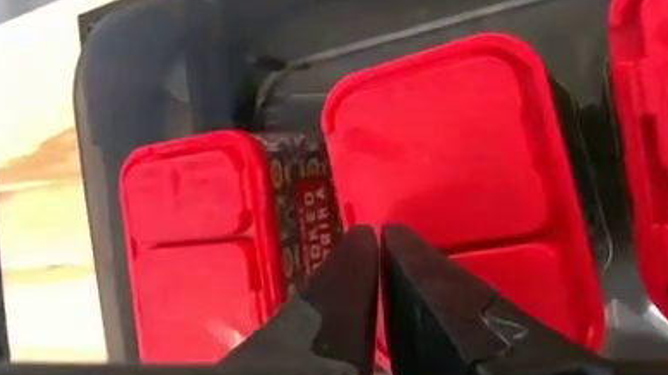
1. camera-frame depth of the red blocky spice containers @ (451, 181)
4.4 in
